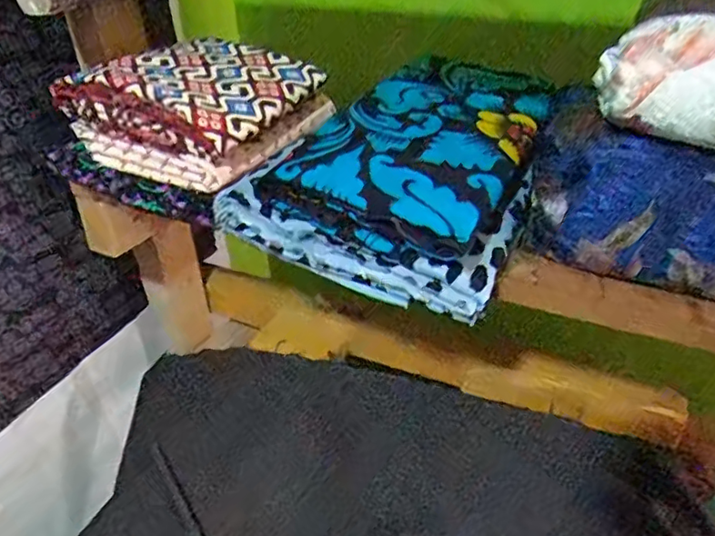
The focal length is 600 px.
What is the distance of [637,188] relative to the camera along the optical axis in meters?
0.363

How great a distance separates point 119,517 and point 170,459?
62mm

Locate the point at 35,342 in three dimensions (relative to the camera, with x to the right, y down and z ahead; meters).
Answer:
(-0.338, 0.078, 0.636)

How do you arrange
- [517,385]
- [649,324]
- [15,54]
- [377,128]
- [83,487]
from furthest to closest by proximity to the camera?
[83,487], [517,385], [15,54], [377,128], [649,324]

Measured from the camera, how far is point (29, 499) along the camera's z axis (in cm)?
67.0

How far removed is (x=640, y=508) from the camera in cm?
47.9

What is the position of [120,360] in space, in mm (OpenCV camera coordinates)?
(-298, 116, 760)

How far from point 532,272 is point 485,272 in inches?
1.72

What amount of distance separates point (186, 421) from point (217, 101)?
30.3 centimetres

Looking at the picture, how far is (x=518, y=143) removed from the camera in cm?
44.8

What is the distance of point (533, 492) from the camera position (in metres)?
0.499

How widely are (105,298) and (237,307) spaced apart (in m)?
0.153

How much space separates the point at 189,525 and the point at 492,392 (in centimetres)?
32.7

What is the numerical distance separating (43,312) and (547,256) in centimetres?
51.1

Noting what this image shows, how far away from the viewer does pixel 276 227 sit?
1.366 feet

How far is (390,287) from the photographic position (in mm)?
403

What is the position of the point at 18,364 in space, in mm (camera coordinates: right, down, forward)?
(-349, 100, 623)

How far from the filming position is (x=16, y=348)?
617mm

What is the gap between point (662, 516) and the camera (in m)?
0.474

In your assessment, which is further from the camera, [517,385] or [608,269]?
[517,385]

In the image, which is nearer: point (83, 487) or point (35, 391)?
point (35, 391)

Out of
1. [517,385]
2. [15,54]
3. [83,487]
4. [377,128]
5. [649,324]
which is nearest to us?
[649,324]

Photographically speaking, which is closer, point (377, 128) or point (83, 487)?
point (377, 128)
